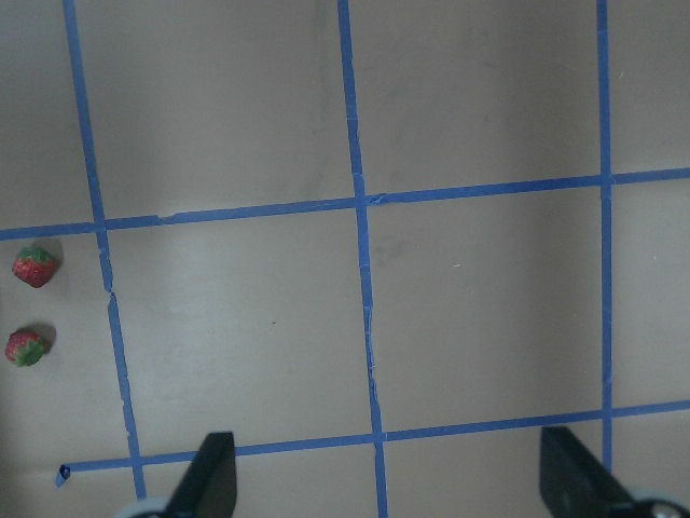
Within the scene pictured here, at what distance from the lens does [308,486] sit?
1.697 feet

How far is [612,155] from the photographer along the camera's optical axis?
47.2 centimetres

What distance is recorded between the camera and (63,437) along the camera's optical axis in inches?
19.60

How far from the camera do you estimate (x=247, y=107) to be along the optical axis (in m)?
0.45

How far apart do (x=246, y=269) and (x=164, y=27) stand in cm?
22.6

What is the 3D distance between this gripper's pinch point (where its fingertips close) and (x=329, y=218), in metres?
0.33

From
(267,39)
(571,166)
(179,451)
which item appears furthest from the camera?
(179,451)

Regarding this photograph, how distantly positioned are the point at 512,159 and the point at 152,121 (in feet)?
1.09

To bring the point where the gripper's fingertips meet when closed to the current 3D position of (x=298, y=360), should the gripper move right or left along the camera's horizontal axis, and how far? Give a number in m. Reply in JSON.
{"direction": "left", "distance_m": 0.060}

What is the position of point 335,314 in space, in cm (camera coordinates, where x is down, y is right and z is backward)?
(5.3, -1.1, -48.7)

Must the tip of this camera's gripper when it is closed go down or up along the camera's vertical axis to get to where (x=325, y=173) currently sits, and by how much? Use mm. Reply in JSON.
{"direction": "up", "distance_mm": 139}

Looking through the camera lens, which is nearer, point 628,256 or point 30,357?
point 30,357

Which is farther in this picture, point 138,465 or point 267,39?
point 138,465

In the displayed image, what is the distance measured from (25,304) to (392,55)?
0.41 metres

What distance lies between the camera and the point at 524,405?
51.1cm

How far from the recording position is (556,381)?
1.668ft

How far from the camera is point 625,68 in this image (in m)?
0.46

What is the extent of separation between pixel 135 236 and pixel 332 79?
0.23 metres

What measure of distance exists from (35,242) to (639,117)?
577mm

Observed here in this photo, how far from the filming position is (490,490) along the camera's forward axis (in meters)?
0.53

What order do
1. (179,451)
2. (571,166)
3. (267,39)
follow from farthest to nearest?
(179,451), (571,166), (267,39)

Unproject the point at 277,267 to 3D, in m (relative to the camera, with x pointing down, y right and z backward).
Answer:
(0.006, -0.066, -0.478)

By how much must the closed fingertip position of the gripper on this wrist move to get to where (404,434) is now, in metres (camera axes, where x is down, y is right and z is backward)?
(0.120, 0.047, -0.351)

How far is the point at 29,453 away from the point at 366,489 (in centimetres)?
34.2

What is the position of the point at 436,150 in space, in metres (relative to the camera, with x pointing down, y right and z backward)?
(-0.102, 0.083, -0.465)

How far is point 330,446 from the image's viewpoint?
1.675 feet

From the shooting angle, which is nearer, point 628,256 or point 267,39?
point 267,39
